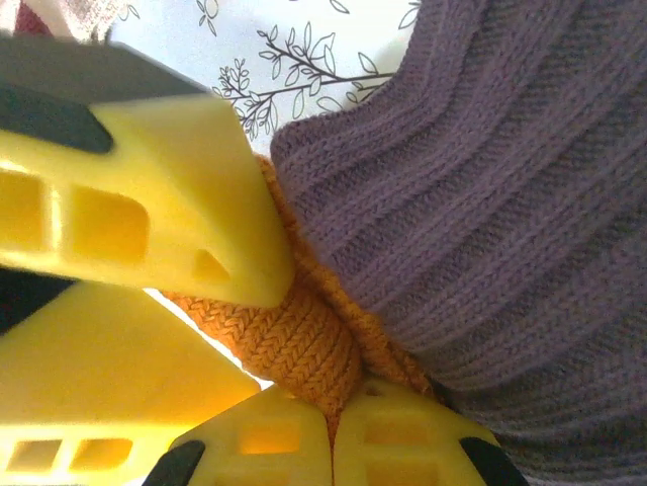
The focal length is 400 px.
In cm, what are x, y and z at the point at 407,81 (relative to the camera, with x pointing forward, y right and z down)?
(7.1, 1.5, -2.9)

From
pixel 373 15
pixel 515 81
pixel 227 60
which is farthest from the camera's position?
pixel 227 60

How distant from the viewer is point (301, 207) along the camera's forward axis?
6.9 cm

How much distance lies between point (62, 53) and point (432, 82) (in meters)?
0.060

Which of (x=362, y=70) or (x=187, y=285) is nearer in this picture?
(x=187, y=285)

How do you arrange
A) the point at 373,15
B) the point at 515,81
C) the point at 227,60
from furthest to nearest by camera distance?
the point at 227,60 > the point at 373,15 > the point at 515,81

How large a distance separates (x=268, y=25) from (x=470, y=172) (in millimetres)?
65

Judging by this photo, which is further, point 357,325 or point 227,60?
point 227,60

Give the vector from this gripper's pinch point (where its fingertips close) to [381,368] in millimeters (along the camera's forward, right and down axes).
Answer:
(-12, 10, -10)

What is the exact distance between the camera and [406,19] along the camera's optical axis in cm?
7.3

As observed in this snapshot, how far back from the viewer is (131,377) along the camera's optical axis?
0.084 m

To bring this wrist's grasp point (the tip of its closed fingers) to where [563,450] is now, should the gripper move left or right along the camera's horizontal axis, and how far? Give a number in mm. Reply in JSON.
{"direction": "right", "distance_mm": 38}

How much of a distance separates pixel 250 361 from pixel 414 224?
40 millimetres

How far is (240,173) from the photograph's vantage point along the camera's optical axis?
66 mm

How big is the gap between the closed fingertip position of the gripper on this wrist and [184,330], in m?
0.041

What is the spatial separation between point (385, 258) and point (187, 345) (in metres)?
0.059

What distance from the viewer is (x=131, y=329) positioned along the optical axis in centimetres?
9.5

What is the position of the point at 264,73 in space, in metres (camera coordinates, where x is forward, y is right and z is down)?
(0.101, -0.016, -0.043)

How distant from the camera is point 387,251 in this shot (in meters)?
0.065

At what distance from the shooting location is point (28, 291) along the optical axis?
0.092 meters

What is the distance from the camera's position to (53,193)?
0.052m

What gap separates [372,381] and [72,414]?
0.058m

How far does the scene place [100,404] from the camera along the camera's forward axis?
76 mm

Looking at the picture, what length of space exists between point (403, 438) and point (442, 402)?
14 millimetres

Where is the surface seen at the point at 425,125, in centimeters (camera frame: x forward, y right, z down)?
(6.5, 1.6, -1.9)

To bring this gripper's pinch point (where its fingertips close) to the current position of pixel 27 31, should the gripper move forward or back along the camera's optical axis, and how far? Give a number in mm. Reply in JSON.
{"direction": "forward", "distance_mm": 71}
